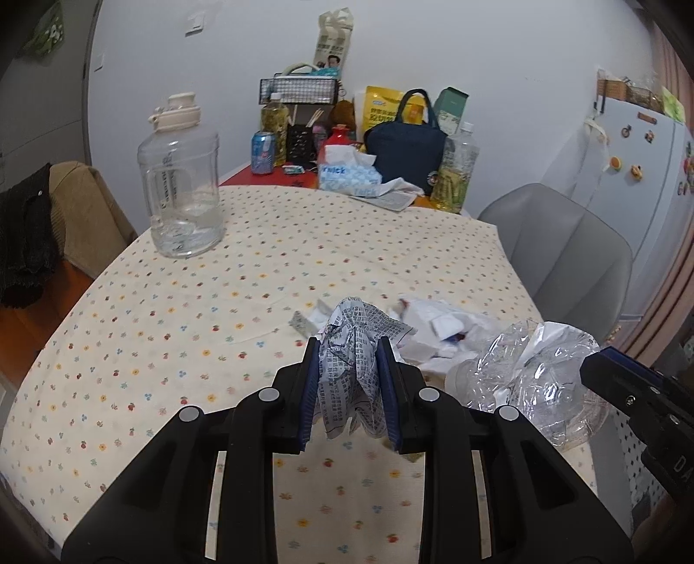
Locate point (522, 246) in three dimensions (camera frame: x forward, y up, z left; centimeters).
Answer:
(60.9, 8.6, -47.7)

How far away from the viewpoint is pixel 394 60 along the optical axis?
2.345 feet

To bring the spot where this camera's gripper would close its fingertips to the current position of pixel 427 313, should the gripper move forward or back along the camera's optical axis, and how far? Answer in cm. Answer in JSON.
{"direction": "forward", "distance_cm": 12.0}

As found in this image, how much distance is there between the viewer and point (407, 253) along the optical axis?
1.379ft

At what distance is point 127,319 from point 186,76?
110.1cm

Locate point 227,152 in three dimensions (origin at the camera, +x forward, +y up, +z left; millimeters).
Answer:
(941, 519, 493)

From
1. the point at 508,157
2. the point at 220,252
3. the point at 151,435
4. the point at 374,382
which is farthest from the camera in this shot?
the point at 508,157

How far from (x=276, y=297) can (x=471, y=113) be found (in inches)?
39.35

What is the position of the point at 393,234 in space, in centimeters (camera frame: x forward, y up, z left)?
(46.7, 7.7, -8.4)

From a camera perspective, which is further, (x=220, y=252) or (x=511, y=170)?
(x=511, y=170)

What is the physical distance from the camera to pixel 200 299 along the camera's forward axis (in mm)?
278

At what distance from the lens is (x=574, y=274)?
0.48 metres

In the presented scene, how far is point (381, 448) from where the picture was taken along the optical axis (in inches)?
7.07

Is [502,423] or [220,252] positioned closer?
[502,423]

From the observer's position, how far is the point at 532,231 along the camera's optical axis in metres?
0.59

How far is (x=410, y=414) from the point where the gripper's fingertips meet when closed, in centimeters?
6.1

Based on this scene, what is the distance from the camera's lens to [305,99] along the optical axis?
0.72m

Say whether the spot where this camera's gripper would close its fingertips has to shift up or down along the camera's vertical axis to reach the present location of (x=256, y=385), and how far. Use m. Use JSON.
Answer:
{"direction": "down", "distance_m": 0.059}

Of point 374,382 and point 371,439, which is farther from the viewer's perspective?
point 371,439

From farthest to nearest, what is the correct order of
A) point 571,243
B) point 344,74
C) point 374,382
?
1. point 344,74
2. point 571,243
3. point 374,382

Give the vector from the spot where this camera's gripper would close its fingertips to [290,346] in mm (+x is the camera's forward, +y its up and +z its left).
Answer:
(120, -32, 54)

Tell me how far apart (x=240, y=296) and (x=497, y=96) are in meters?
1.11

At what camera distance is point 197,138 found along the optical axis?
0.869 ft

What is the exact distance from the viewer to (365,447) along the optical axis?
17.9 centimetres

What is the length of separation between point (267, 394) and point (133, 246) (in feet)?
1.38

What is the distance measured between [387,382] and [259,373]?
16.6 cm

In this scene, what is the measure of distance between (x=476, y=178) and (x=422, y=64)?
516 millimetres
